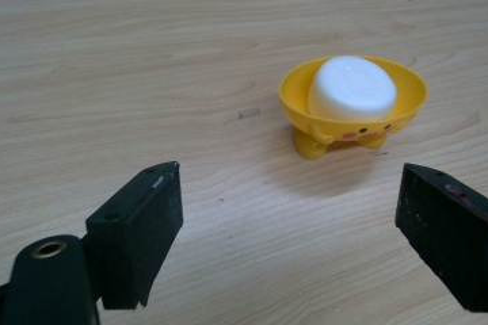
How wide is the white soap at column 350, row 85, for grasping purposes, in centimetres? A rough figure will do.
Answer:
Around 6 centimetres.
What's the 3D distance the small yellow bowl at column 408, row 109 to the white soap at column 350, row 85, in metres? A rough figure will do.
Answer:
Around 0.06 metres.
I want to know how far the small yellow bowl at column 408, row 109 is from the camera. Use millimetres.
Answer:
Around 236 millimetres.
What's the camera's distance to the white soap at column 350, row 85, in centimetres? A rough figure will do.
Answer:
Around 22 centimetres.
